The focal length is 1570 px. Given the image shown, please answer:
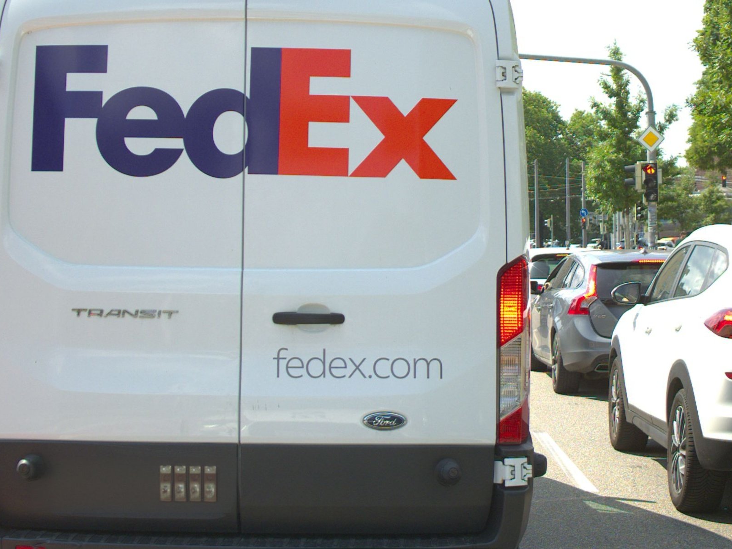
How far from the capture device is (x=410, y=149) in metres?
5.19

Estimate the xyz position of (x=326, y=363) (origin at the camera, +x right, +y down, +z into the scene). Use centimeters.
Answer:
(-13, 29, 513)

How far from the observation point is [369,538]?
5.09 meters

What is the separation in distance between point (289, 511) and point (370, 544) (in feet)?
0.92

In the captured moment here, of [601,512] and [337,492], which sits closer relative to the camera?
[337,492]

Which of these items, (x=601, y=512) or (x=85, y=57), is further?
(x=601, y=512)

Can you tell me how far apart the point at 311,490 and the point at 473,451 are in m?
0.56

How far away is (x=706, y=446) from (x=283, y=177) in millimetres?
4055

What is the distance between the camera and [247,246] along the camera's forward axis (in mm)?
5167

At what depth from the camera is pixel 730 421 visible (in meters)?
8.25

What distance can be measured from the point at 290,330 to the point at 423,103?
2.86 ft

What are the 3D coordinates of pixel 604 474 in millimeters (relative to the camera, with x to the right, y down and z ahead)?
(1592, 1328, 10470)

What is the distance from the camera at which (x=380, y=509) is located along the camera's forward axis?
5.10 m

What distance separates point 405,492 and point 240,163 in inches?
47.7

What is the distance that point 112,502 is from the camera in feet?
16.3

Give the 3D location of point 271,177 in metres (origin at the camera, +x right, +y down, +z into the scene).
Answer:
(-0.31, -0.32, 5.18)

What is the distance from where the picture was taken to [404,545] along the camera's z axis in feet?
16.6

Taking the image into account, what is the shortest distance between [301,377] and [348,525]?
19.8 inches

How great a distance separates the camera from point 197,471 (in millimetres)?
5141

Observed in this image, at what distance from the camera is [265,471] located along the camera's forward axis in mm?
5082
